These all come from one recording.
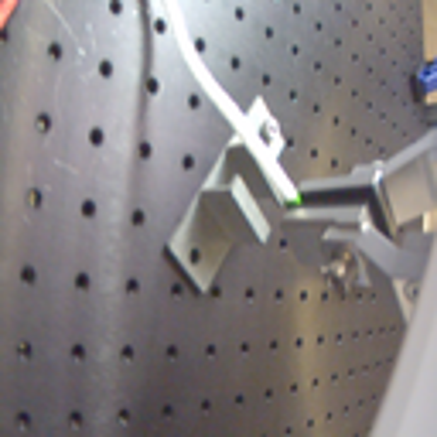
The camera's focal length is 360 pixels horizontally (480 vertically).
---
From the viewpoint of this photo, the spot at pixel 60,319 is 14.4 cm away.
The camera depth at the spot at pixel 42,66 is 13.6 cm.
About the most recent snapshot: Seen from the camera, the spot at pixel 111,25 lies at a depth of 15.4 cm.
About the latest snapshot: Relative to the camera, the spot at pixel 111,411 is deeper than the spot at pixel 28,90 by 2.6 cm.
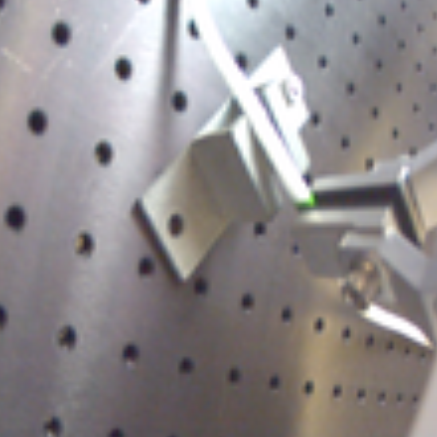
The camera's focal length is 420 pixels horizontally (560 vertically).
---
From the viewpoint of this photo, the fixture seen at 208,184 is 16.1 cm away.
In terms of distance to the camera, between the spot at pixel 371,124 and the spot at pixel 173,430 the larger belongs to the spot at pixel 371,124.
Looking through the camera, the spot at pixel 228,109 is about 16.6 cm away.
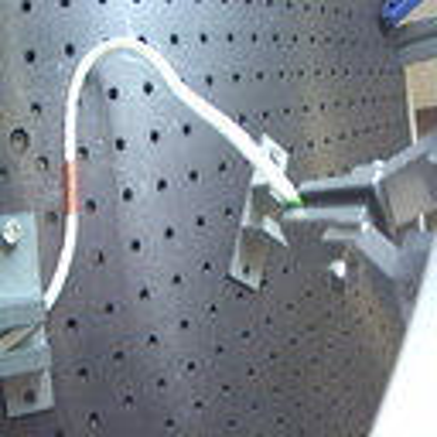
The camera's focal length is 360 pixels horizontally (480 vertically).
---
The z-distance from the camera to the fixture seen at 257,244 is 27.7 cm.
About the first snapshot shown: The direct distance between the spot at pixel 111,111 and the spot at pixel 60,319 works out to 7.4 cm.
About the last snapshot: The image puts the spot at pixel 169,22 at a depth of 23.6 cm.
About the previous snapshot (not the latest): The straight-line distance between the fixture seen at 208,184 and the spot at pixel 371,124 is 12.1 cm.
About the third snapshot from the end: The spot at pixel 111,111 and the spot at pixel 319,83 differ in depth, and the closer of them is the spot at pixel 111,111.
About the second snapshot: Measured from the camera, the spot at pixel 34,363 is 12.6 cm away.
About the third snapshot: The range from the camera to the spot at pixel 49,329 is 19.3 cm.
